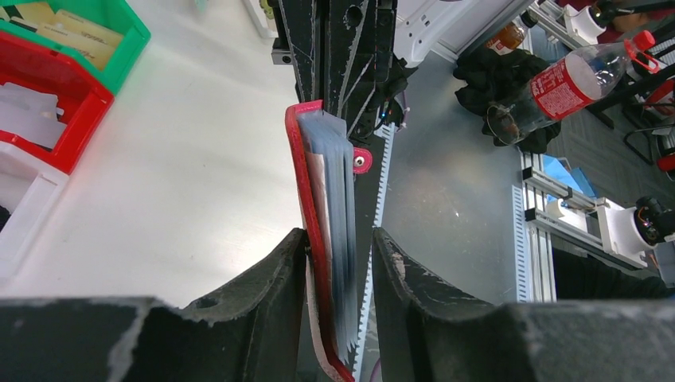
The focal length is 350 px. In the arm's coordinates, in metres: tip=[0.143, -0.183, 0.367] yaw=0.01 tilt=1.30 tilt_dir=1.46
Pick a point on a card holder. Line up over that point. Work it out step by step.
Card holder: at (306, 184)
Going straight down, the gripper lands at: (227, 302)
Offset right in the image: about -0.024 m, after correcting for the viewing angle (in raw pixels, the point is right of the landing spot)
Offset up in the image: about 0.009 m
Image right, in the arm's axes = (cos(yaw), sin(yaw)) = (cos(0.01), sin(0.01)) = (1.000, 0.010)
Image up, in the arm's axes = (-sin(yaw), cos(yaw)) = (-0.010, 1.000)
Move = offset right * image right + offset up * image up = -0.024 * (1.000, 0.010) + 0.009 * (-0.010, 1.000) = (-0.024, 0.009) m
Target = tip + move = (0.143, -0.183) + (-0.024, 0.009) = (0.119, -0.174) m
Length of the move = sqrt((-0.024)^2 + 0.009^2) = 0.026 m
Lined up already (within 0.02 m)? 0.026 >= 0.02, so no
